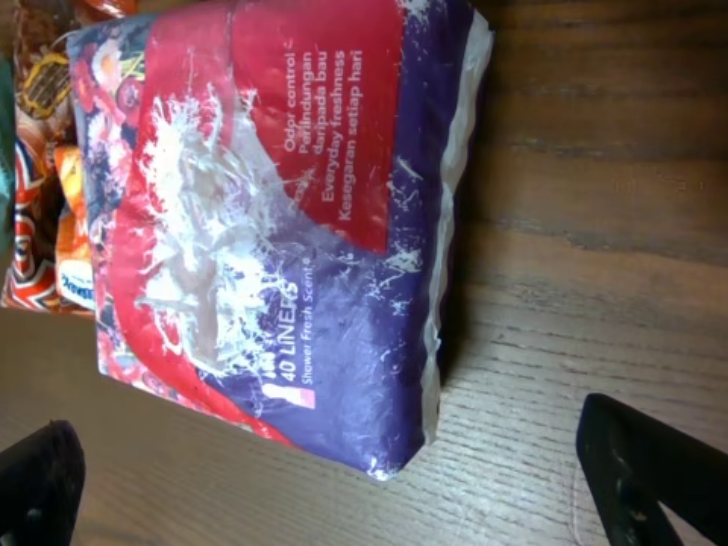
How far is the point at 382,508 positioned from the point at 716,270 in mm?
147

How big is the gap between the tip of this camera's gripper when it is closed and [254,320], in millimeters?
48

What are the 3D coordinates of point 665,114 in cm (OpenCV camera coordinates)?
(8.0, -4.2, 13.8)

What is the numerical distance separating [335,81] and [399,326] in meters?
0.06

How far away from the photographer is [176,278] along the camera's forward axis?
0.14 m

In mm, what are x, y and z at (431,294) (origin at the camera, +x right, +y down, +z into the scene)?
(17, 6, 133)

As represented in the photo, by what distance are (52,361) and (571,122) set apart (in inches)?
11.96

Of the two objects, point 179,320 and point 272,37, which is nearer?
point 272,37

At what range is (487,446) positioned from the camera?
181 mm

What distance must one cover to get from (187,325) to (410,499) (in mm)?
118

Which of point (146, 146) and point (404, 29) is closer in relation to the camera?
point (404, 29)

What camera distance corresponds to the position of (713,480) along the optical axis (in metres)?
0.07

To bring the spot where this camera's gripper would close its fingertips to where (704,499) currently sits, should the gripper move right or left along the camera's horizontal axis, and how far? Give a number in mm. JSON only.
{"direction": "right", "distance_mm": 54}

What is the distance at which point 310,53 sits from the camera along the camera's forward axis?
0.368ft

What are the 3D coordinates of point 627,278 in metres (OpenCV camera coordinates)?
(0.076, 0.002, 0.151)

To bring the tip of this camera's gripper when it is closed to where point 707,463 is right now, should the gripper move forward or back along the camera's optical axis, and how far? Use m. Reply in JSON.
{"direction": "back", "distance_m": 0.023}

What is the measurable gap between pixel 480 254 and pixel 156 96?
0.361 ft

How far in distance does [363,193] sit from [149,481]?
9.61 inches

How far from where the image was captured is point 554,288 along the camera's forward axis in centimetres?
16.0

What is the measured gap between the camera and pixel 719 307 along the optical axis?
0.14 m

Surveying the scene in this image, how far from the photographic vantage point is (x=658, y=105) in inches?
5.44

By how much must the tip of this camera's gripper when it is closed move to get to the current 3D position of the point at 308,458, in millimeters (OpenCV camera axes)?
(-15, 48, 123)

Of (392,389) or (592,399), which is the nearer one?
(592,399)

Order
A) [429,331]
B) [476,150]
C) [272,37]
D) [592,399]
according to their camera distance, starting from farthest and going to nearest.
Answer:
[476,150] > [429,331] > [272,37] > [592,399]

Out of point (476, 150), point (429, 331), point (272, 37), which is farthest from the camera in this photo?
point (476, 150)

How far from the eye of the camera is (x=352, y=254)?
0.12 metres

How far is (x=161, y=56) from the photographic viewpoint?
0.13m
